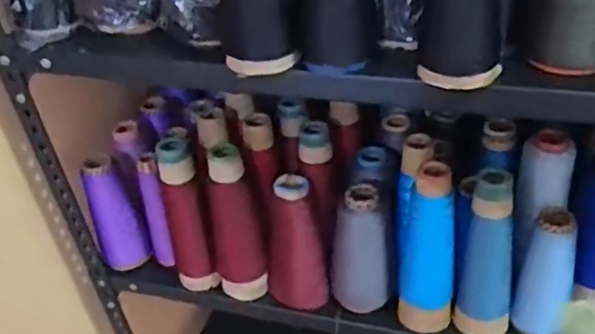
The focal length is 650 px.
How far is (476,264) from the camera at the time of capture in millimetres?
765

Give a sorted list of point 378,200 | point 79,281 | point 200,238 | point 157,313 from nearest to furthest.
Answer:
point 378,200 → point 200,238 → point 79,281 → point 157,313

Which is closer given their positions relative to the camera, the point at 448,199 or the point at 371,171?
the point at 448,199

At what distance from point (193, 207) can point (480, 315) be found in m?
0.38

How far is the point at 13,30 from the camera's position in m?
0.73

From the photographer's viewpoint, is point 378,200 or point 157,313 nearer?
point 378,200

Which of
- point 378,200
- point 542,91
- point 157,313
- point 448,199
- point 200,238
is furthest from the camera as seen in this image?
point 157,313

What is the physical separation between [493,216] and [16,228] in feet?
1.96

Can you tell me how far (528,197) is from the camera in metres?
0.76

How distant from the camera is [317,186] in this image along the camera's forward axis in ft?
2.70

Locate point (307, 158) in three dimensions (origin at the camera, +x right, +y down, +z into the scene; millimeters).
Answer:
(13, -11, 807)

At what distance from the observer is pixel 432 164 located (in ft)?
2.31

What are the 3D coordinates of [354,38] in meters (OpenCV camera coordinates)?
(0.054, -0.120, 0.610)

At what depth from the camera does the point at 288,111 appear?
84.3 centimetres

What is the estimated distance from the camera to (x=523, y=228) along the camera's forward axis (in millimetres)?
764

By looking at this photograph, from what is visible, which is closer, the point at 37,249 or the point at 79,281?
the point at 37,249

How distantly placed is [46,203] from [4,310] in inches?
5.90

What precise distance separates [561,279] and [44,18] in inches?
25.08

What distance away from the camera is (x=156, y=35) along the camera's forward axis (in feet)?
2.35

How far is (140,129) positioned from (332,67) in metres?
0.39

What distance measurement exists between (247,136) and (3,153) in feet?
1.00

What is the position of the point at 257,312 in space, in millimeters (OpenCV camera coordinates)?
(-56, 203, 908)

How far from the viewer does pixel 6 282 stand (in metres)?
0.86
